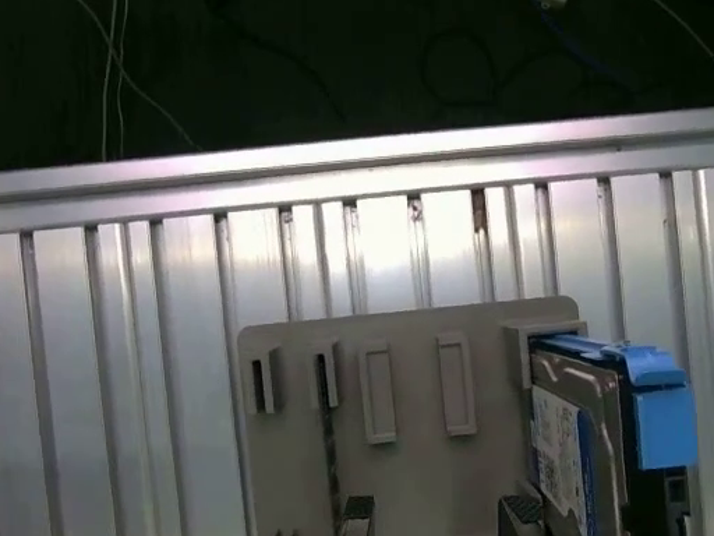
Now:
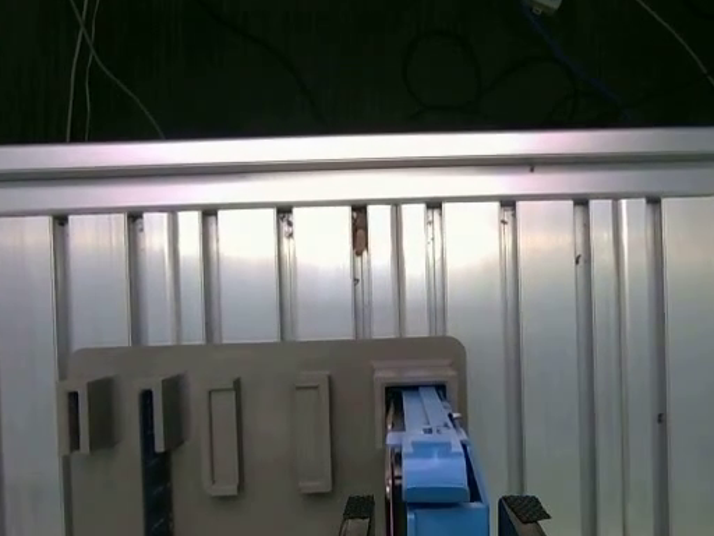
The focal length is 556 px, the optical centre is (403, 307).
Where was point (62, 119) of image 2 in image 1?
[96, 137]
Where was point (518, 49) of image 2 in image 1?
[529, 43]
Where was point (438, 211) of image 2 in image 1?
[543, 190]
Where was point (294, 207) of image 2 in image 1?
[422, 193]
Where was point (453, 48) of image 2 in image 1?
[468, 46]
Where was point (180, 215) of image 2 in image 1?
[323, 206]
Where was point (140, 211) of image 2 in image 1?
[289, 205]
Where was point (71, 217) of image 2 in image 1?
[230, 213]
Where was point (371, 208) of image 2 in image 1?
[488, 190]
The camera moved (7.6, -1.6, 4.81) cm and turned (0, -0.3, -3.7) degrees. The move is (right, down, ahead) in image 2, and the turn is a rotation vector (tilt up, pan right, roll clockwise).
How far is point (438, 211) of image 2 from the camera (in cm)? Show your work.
Same point in image 1: (543, 190)
Lens distortion: small
With the camera's turn undone = (543, 190) rotated by (0, 0.3, 3.7) degrees = (553, 199)
Disparity in x = 553 − 438 = 115 px
Pixels from centre = 553 − 403 = 150 px
Depth = (focal length × move right − pixels from centre × move ahead) / disparity = (556 × 7.6 − 150 × 4.81) / 115 = (4225.6 − 721.5) / 115 = 3504.1 / 115 = 30.5 cm
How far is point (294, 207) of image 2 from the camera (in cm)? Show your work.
Same point in image 1: (422, 193)
Lens distortion: small
With the camera's turn undone = (422, 193) rotated by (0, 0.3, 3.7) degrees = (432, 195)
Disparity in x = 432 − 294 = 138 px
Pixels from centre = 432 − 403 = 29 px
Depth = (focal length × move right − pixels from centre × move ahead) / disparity = (556 × 7.6 − 29 × 4.81) / 138 = (4225.6 − 139.49) / 138 = 4086.11 / 138 = 29.6 cm
